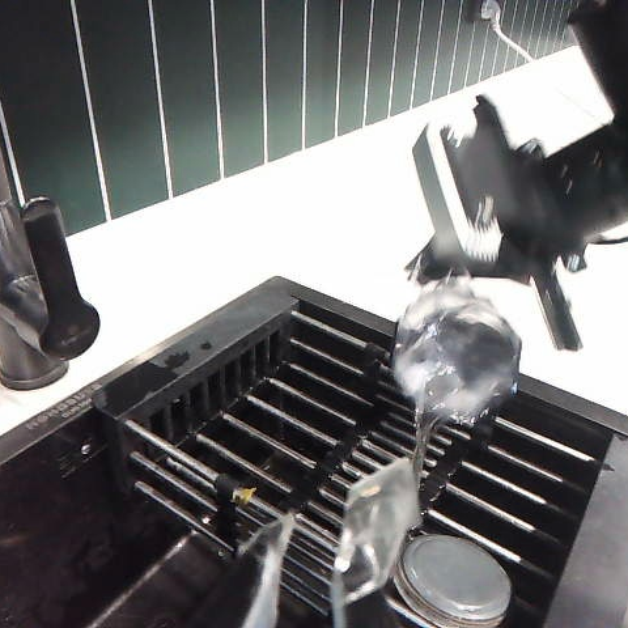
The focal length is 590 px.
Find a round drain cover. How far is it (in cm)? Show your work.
Location: (448, 578)
Edges: (395, 581), (509, 581)
Span in pixels = 509 - 395 = 114 px
Actual span: about 7.8 cm
Depth = focal length * actual span / span in pixels = 590 * 7.8 / 114 = 40.4 cm
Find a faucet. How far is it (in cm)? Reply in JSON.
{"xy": [43, 323], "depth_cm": 37.6}
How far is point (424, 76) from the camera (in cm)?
100.5
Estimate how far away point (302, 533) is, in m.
0.38
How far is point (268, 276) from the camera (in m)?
0.62
